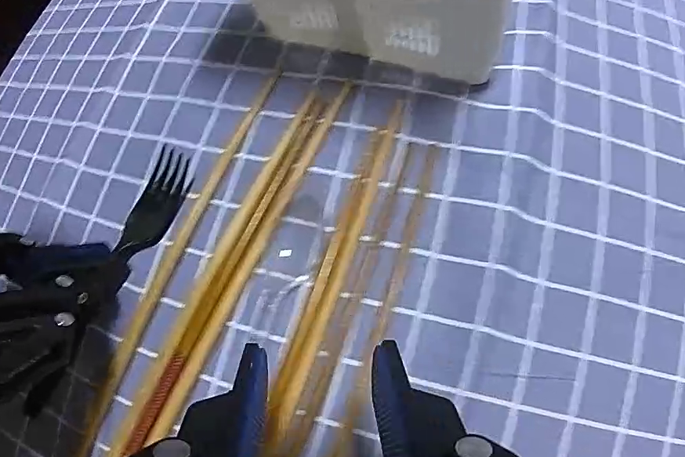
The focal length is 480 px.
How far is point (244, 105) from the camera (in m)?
0.259
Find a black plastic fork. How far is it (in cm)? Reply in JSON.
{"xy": [156, 209], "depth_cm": 24.9}
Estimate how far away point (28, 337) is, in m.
0.143
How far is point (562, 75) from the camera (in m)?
0.224
